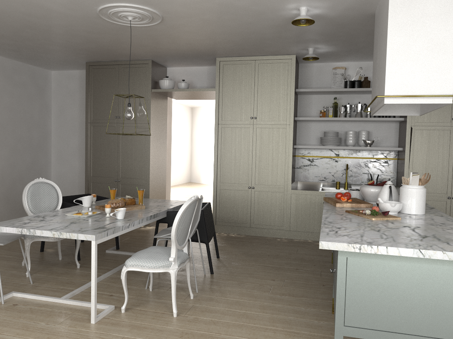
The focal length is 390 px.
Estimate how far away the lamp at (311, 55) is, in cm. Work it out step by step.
Endpoints: (302, 58), (319, 58)
Real size ≈ 19.7 cm
Apparent size = 319 − 302 = 17 px
Depth = focal length × real size / apparent size = 390 × 19.7 / 17 = 451.9 cm
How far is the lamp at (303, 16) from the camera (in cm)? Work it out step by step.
Endpoints: (291, 21), (314, 21)
Real size ≈ 19.8 cm
Apparent size = 314 − 291 = 23 px
Depth = focal length × real size / apparent size = 390 × 19.8 / 23 = 335.7 cm
